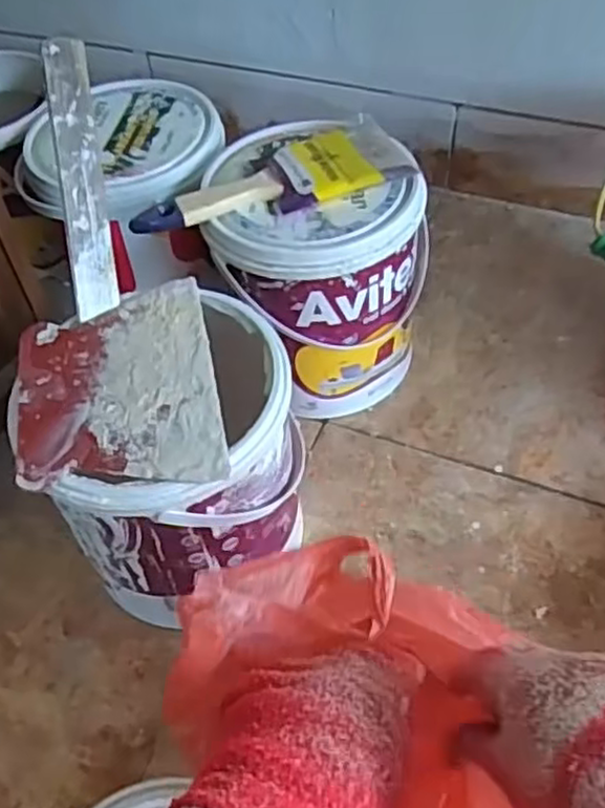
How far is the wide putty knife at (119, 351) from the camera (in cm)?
45.2
